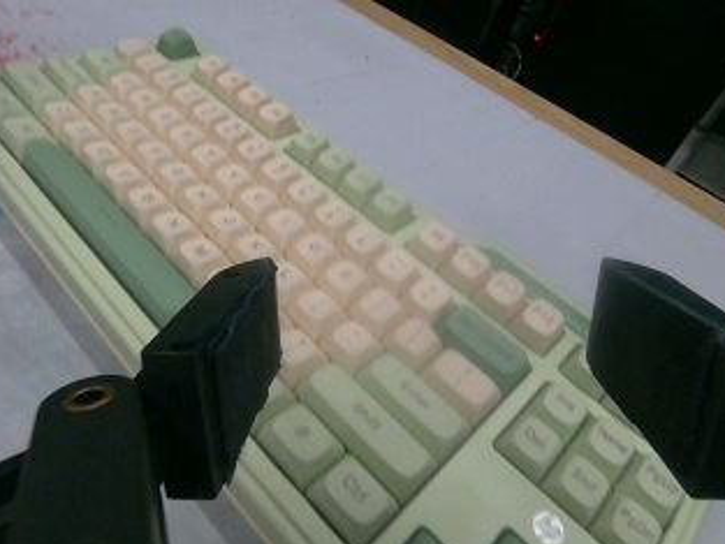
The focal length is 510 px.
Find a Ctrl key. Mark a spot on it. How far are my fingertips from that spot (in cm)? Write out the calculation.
Where the fingertips would meet: at (434, 307), depth ≈ 11.2 cm
Ctrl key: at (350, 496), depth ≈ 14.4 cm
Ahead = object depth - fingertip depth = 14.4 - 11.2 = 3.2 cm
Right of the fingertips ≈ -2.1 cm
Down from the fingertips ≈ 5.6 cm
Total distance = √(ahead² + right² + down²) = √(3.2² + (-2.1)² + 5.6²) = 6.8 cm
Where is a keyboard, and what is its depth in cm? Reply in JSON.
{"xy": [441, 443], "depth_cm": 16.2}
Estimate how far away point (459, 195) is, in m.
0.323
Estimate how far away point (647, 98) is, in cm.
152.7
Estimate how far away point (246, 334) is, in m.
0.080
